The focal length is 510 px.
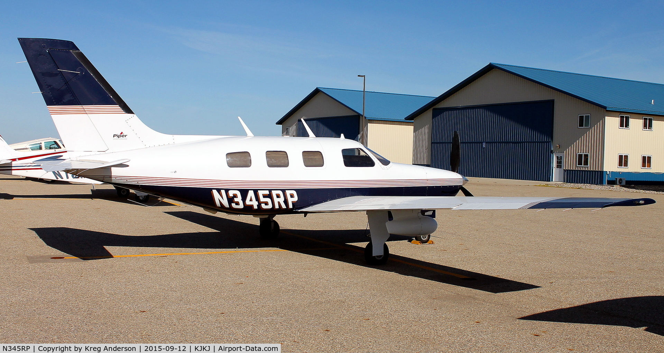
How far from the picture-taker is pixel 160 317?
5781 millimetres

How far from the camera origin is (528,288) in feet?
24.5

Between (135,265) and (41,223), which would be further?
(41,223)

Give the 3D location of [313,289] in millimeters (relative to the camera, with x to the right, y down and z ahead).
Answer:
(-263, 1601, 7254)

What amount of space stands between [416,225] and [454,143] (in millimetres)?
4934

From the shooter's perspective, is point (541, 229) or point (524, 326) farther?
point (541, 229)

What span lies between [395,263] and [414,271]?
2.36 feet

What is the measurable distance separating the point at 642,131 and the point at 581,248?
30.8m

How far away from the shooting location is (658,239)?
1203cm

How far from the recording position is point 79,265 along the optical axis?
329 inches

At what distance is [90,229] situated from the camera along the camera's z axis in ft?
40.2

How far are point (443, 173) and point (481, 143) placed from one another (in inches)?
1303

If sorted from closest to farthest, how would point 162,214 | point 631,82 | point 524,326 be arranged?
point 524,326 < point 162,214 < point 631,82

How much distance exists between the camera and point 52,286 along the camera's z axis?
7.02 m

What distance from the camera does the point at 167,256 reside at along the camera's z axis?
9.37 meters

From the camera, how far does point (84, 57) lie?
960 centimetres

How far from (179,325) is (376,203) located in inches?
170

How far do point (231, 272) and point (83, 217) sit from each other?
27.1 feet

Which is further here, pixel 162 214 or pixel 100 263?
pixel 162 214

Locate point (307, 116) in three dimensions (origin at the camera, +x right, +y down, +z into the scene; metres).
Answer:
(-2.78, -6.91, 59.00)

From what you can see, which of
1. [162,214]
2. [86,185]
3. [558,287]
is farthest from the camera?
[86,185]

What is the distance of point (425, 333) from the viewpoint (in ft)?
18.0

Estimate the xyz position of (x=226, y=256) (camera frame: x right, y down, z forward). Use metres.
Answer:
(-1.98, 1.49, 9.54)
